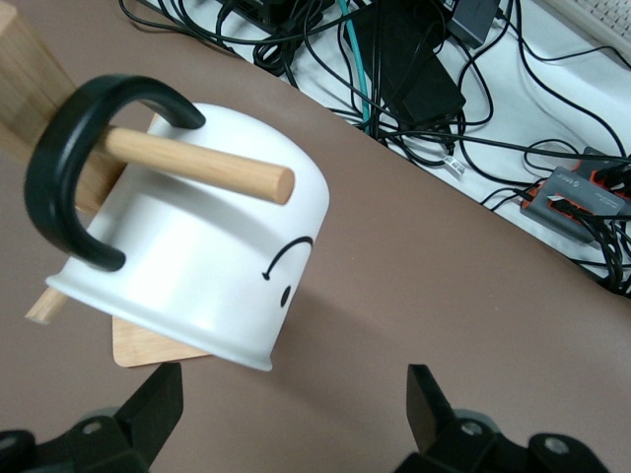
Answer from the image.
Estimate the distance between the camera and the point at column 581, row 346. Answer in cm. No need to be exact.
About 45 centimetres.

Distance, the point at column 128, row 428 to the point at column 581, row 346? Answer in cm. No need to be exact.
About 50 centimetres.

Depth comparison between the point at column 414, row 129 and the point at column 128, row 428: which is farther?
The point at column 414, row 129.

